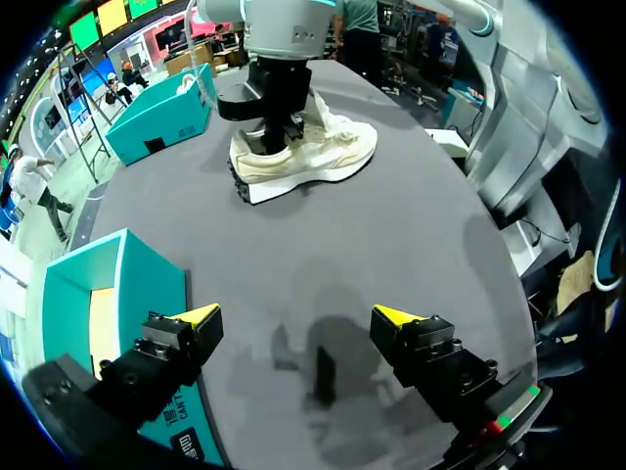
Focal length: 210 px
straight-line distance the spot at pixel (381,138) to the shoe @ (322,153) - 21.6 centimeters
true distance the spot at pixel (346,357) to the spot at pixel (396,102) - 280.7 centimeters
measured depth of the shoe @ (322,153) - 31.6 centimeters
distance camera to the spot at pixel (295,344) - 23.9 centimeters
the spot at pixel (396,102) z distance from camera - 205.3 centimeters
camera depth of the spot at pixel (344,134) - 31.2 centimeters
